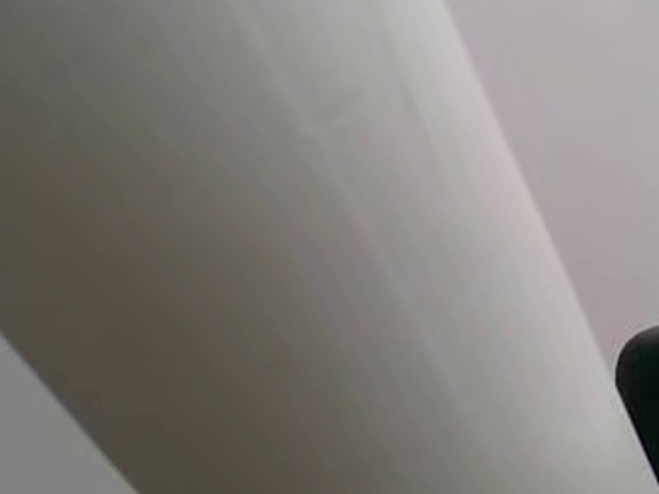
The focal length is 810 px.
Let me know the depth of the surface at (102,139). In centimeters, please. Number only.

5.6

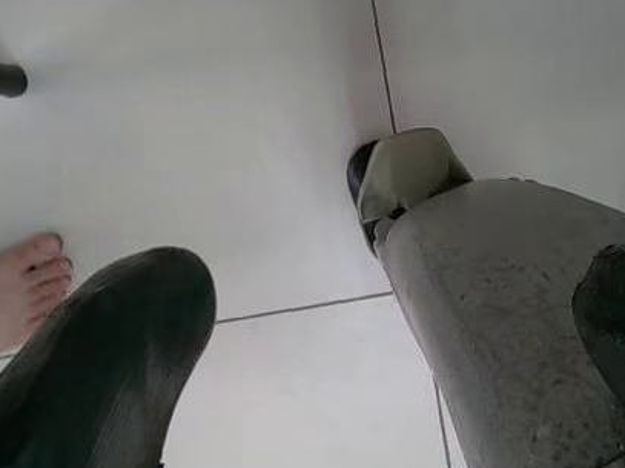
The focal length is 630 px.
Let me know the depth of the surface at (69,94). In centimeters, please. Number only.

61.2

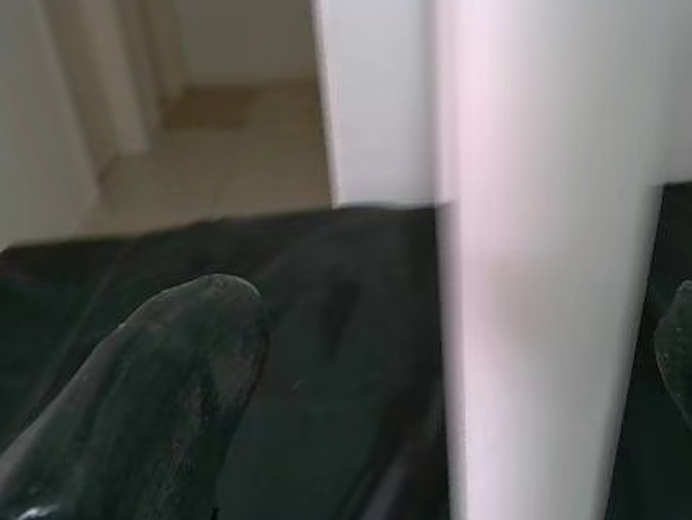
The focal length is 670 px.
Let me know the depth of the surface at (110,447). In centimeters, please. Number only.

6.3

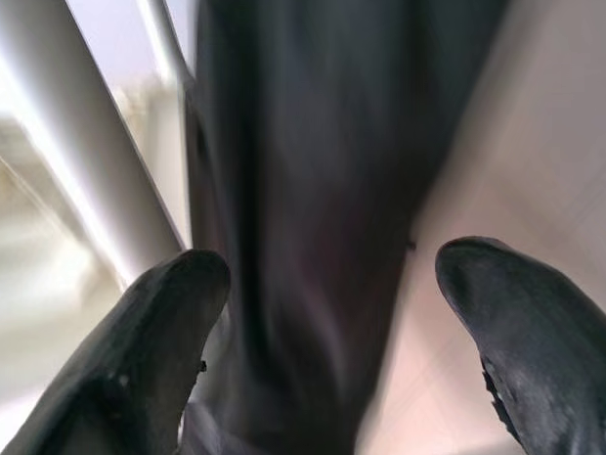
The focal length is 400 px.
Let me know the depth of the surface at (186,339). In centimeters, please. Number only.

7.6

